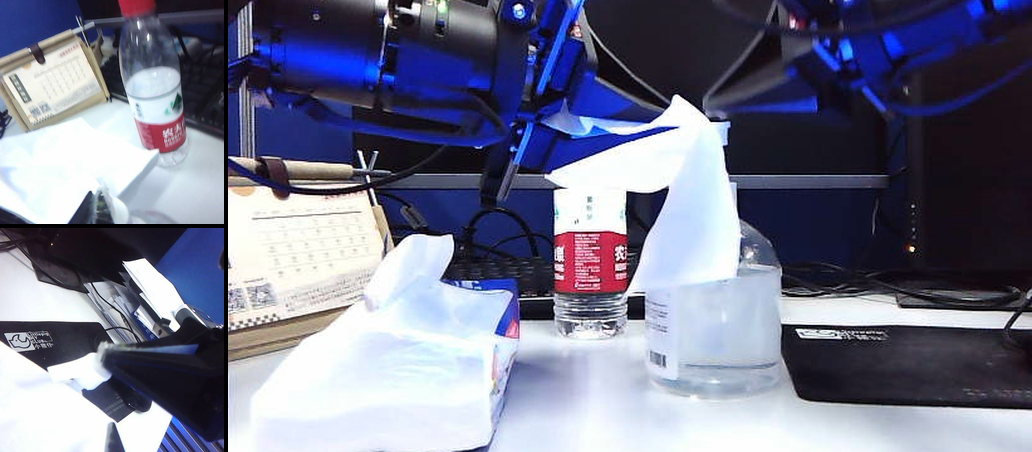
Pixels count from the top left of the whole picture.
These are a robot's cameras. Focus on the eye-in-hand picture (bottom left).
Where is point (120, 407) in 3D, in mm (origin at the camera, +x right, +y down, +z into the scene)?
(14, 113, 358)

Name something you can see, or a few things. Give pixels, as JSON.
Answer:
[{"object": "tissue", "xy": [17, 410]}]

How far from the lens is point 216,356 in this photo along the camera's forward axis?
0.12 metres

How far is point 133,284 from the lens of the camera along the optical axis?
1.635ft

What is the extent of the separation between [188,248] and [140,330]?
1.090ft

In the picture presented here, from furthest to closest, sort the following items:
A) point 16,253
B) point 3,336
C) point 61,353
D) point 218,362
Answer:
point 16,253, point 61,353, point 3,336, point 218,362

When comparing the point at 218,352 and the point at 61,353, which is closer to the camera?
the point at 218,352

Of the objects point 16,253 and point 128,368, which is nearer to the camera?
point 128,368

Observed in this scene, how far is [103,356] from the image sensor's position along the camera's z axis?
11.8 cm

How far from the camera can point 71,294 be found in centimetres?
50.6

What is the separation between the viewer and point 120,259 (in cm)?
57.8

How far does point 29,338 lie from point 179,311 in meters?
0.33

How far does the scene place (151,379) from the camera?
0.12 metres

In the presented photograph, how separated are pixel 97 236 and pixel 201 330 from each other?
0.43 m

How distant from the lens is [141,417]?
0.38 metres

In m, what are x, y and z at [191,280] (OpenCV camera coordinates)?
(0.247, -0.186, 0.647)

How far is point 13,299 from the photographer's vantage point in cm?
37.0
